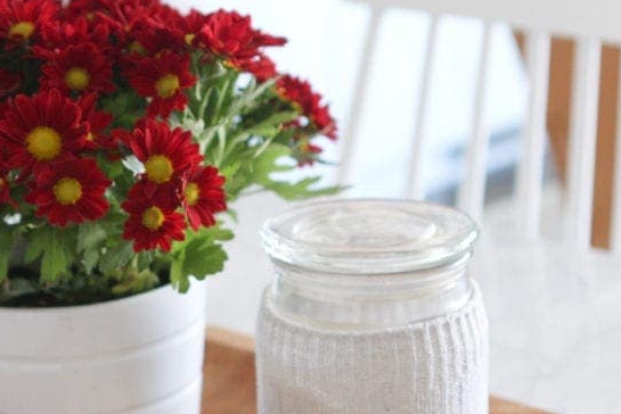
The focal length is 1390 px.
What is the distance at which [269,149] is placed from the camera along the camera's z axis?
2.24 ft

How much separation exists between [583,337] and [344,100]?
2.61m

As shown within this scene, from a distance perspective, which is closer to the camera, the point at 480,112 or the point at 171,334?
the point at 171,334

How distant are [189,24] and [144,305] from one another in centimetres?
14

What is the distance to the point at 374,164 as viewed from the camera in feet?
11.7

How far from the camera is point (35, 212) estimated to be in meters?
0.59

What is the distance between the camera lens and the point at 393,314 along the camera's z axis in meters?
0.62

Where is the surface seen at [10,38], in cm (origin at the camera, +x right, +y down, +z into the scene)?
(-14, -8, 65)

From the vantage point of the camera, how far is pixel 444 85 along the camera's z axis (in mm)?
3653

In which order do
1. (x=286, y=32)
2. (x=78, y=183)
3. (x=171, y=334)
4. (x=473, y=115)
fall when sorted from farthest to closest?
(x=286, y=32)
(x=473, y=115)
(x=171, y=334)
(x=78, y=183)

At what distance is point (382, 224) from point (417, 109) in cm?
73

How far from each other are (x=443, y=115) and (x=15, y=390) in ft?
9.95

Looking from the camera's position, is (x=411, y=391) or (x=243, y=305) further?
(x=243, y=305)

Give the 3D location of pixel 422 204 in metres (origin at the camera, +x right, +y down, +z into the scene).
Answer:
(0.05, 0.00, 0.69)

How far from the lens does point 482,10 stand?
124cm

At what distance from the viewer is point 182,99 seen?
61cm

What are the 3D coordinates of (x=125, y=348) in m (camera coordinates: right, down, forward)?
(-0.09, 0.07, 0.69)

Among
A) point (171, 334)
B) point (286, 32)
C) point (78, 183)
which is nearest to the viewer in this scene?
point (78, 183)

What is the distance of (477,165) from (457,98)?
2426 millimetres

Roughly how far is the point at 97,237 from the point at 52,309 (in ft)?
0.24

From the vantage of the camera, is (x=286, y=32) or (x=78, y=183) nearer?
(x=78, y=183)

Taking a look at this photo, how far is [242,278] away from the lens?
1.09 m

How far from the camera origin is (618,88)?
2331 millimetres
